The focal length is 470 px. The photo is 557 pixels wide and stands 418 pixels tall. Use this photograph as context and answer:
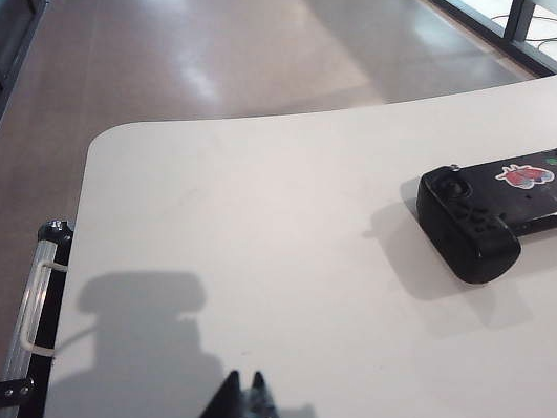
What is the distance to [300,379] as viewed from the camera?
321mm

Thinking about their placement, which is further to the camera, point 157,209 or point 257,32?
point 257,32

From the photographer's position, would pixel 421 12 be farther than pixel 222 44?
Yes

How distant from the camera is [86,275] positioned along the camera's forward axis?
39.5 centimetres

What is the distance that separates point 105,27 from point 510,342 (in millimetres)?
2839

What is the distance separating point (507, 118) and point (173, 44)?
2241 mm

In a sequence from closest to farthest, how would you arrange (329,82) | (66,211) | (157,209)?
(157,209) < (66,211) < (329,82)

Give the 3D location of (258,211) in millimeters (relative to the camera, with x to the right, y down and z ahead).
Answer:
(-19, 2, 446)

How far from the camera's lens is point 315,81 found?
213.6cm

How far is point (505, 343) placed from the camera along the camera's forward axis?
13.21 inches

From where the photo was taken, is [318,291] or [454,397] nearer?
[454,397]

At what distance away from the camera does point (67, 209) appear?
155.6cm

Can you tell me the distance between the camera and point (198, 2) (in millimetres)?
2948

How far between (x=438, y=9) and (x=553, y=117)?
249.9 centimetres

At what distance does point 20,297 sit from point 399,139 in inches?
45.98

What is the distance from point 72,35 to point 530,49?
7.686 feet

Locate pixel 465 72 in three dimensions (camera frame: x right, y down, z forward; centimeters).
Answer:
(85.1, -62.0, 214.5)

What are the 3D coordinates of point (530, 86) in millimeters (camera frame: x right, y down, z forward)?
(322, -156, 601)

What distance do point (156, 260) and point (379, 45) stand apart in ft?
7.409

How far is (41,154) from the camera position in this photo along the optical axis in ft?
5.873

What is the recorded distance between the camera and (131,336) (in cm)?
35.1

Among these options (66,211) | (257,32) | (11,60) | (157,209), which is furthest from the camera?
(257,32)

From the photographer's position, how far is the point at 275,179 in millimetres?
482
